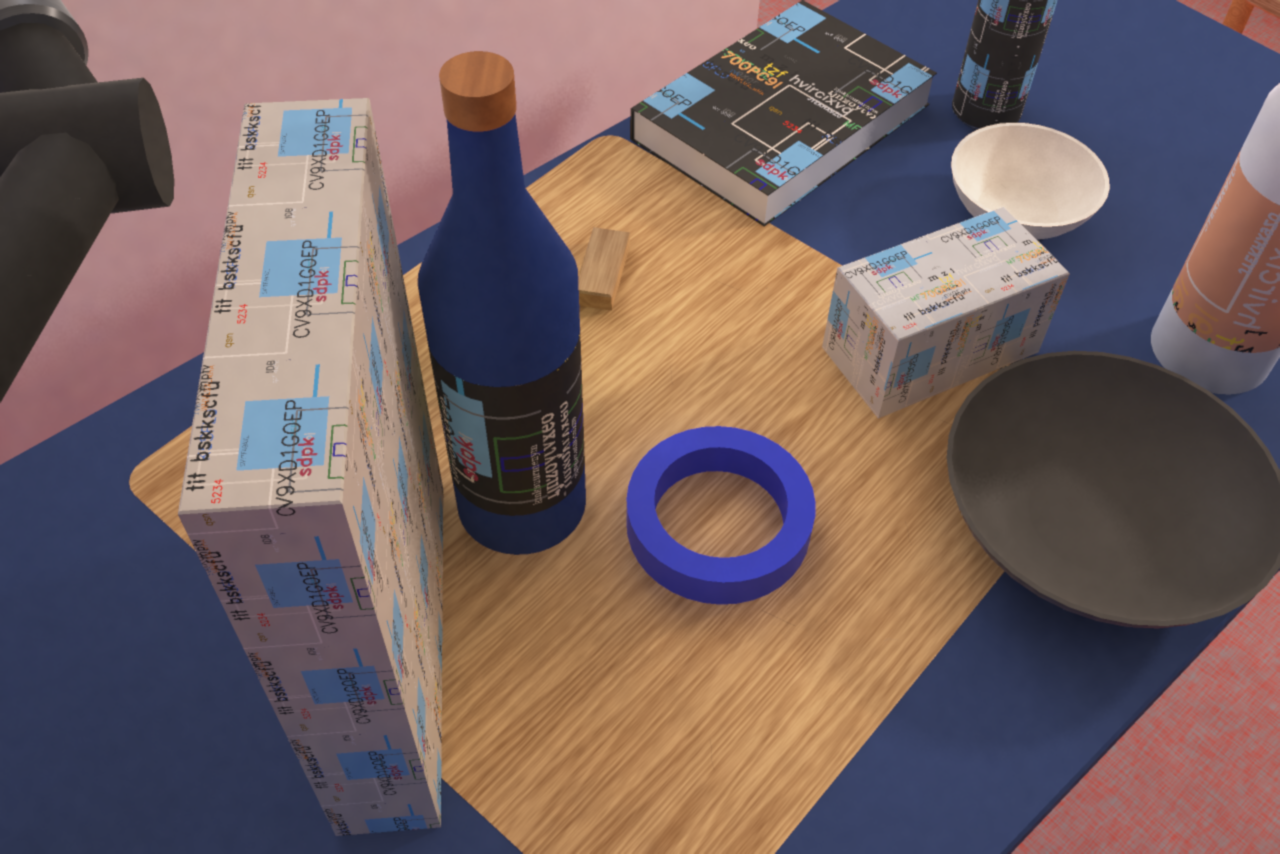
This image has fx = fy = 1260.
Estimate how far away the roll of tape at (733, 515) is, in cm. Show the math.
Physical span ≈ 10.6 cm
Edges: (626, 505), (813, 524)
Span in the image = √((813 − 626)² + (524 − 505)²) = 188 px
Depth = focal length × physical span ÷ span in the image = 1260 × 10.6 ÷ 188 = 71.0 cm
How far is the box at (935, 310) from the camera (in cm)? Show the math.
Physical span ≈ 14.8 cm
Edges: (829, 354), (1057, 261)
Span in the image = √((1057 − 829)² + (354 − 261)²) = 246 px
Depth = focal length × physical span ÷ span in the image = 1260 × 14.8 ÷ 246 = 75.8 cm
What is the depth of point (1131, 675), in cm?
68.0
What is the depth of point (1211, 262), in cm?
74.6
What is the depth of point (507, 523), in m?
0.696
